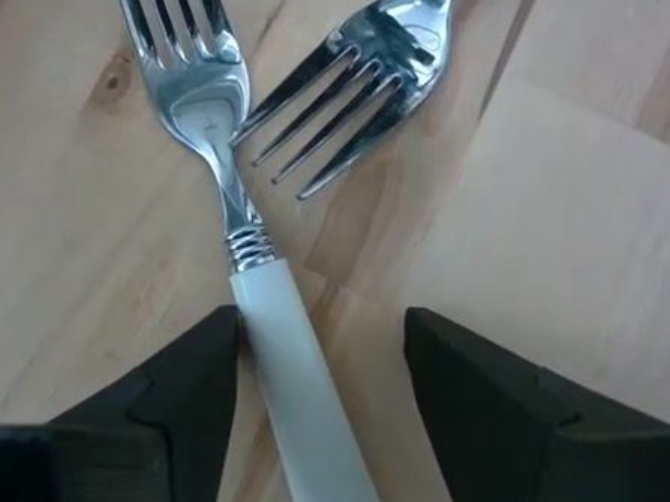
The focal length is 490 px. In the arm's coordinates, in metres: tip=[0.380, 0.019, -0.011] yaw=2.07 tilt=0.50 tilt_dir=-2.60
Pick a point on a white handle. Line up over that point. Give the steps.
White handle: pixel (327, 474)
Where the gripper would land: (324, 325)
Error right in the picture ≈ -0.001 m
Error up in the picture ≈ -0.028 m
Picture right, in the arm's axes = (cos(yaw), sin(yaw)) = (cos(2.07), sin(2.07)) = (-0.479, 0.878)
Picture up, in the arm's axes = (-sin(yaw), cos(yaw)) = (-0.878, -0.479)
Move = error right × picture right + error up × picture up = -0.001 × (-0.479, 0.878) + (-0.028) × (-0.878, -0.479) = (0.025, 0.013) m
Target = tip + move = (0.380, 0.019) + (0.025, 0.013) = (0.405, 0.032) m
Distance to move = √(0.025² + 0.013²) = 0.028 m
Lined up before moving (within 0.02 m)? 0.028 ≥ 0.02, so no
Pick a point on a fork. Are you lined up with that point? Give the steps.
Fork: pixel (390, 39)
Where the gripper would land: (324, 325)
Error right in the picture ≈ 0.015 m
Error up in the picture ≈ 0.066 m
Picture right, in the arm's axes = (cos(yaw), sin(yaw)) = (cos(2.07), sin(2.07)) = (-0.479, 0.878)
Picture up, in the arm's axes = (-sin(yaw), cos(yaw)) = (-0.878, -0.479)
Move = error right × picture right + error up × picture up = 0.015 × (-0.479, 0.878) + 0.066 × (-0.878, -0.479) = (-0.065, -0.018) m
Target = tip + move = (0.380, 0.019) + (-0.065, -0.018) = (0.315, 0.001) m
Distance to move = √((-0.065)² + (-0.018)²) = 0.067 m
Lined up (within 0.02 m)? 0.067 ≥ 0.02, so no
